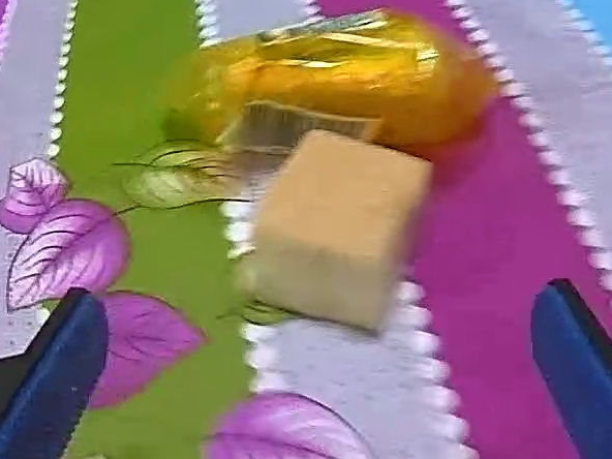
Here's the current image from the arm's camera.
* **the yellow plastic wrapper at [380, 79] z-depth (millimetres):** 197
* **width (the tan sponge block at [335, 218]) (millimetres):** 41
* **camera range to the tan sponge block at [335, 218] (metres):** 0.17
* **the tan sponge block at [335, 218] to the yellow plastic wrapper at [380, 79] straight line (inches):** 2
